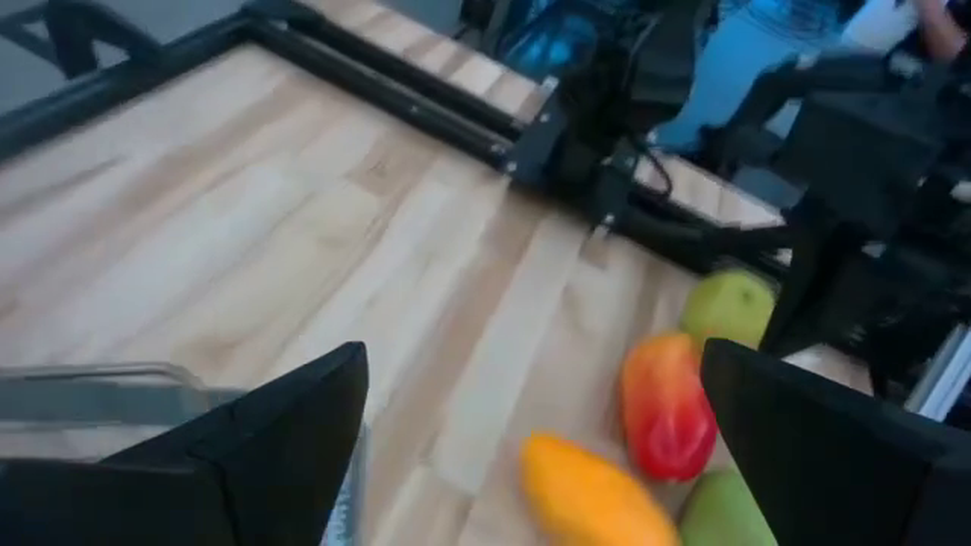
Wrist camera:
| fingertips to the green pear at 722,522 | 25.5 cm |
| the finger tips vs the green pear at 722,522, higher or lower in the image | higher |
